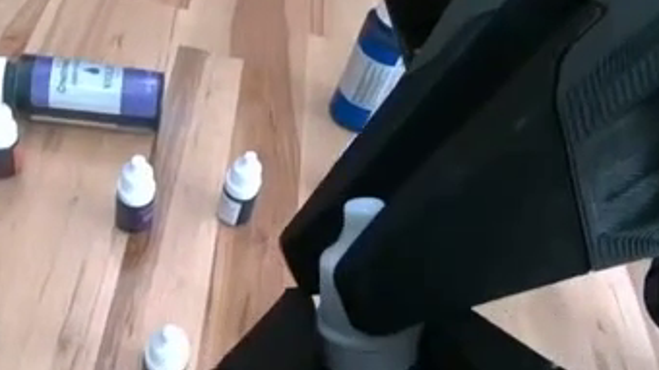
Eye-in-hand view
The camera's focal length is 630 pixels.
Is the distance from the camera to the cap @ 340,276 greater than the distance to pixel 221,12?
no
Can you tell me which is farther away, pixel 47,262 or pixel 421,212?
Pixel 47,262, I'd say.
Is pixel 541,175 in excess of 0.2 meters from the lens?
no
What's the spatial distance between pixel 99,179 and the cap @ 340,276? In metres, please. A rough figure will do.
0.28 meters
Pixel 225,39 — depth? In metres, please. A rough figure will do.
That's 0.44 meters.
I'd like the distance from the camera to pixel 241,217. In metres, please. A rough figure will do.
Depth: 0.34 meters.
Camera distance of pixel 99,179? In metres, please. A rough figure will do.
0.34 meters or so.
